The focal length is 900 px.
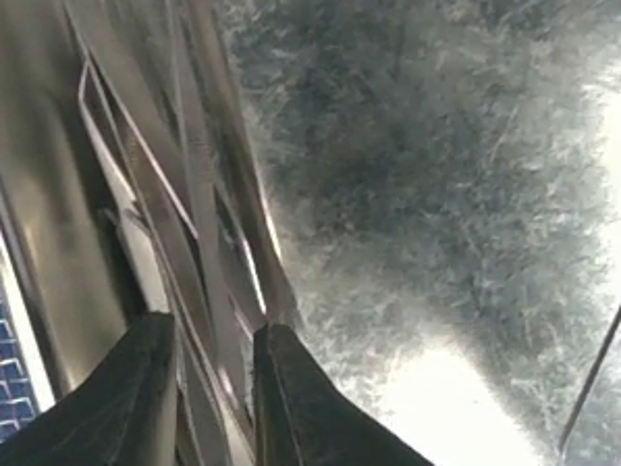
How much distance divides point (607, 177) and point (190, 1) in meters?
0.089

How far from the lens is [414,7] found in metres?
0.176

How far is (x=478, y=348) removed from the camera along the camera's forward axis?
0.189 metres

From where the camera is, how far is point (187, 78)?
0.183m

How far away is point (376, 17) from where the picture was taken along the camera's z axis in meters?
0.178

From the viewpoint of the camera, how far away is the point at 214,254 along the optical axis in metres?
0.190

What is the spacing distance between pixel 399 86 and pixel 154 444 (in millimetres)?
94

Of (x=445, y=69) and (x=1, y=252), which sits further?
(x=445, y=69)

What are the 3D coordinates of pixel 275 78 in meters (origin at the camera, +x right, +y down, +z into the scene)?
(-0.008, -0.032, 0.184)

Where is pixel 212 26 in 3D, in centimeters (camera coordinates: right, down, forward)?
(-2.0, -4.2, 18.3)

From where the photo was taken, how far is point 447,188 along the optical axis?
0.183m

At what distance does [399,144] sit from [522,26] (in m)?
0.032

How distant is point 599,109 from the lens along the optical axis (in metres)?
0.174

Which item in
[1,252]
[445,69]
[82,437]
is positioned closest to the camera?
[82,437]

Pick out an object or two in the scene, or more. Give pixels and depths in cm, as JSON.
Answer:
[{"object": "glossy scuffed steel pan", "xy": [457, 38], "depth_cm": 17.6}]

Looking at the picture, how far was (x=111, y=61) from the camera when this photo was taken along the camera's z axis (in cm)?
18.2

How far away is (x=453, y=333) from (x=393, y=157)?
39 millimetres

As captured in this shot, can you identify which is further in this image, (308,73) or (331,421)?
(308,73)
